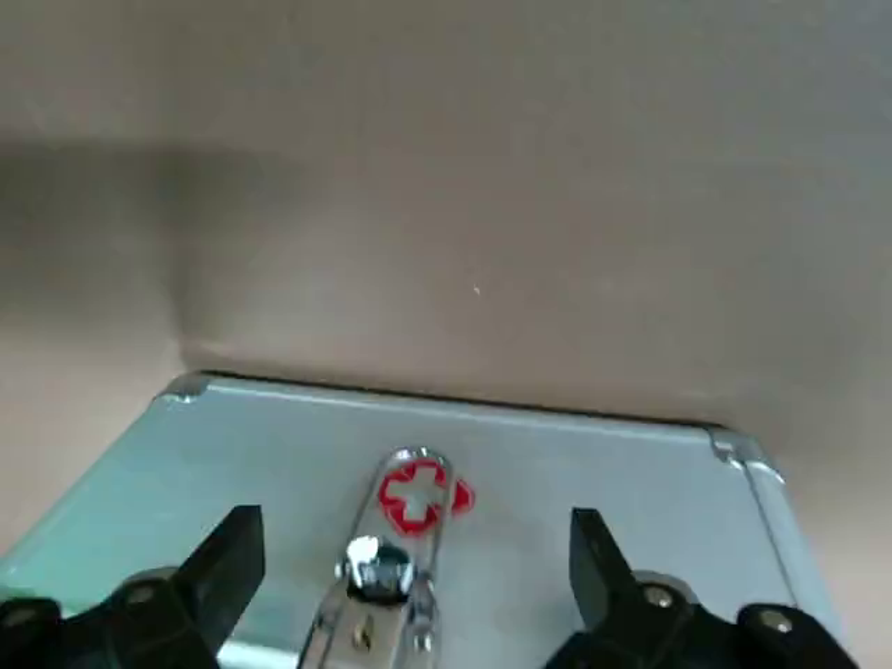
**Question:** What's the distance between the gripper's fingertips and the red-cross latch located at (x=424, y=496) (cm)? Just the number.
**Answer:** 2

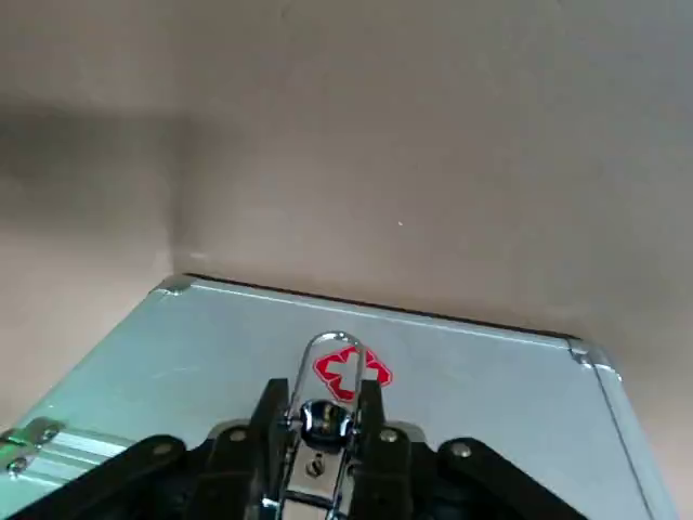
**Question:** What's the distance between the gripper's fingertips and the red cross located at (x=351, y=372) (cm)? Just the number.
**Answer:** 3

